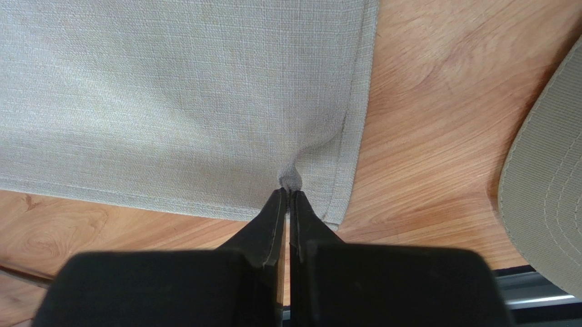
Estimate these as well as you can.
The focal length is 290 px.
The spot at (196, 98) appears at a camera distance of 0.153 m.
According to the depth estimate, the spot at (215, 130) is 0.164 m from the camera.
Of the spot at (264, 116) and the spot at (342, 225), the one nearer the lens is the spot at (264, 116).
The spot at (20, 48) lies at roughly 0.154 m from the camera.
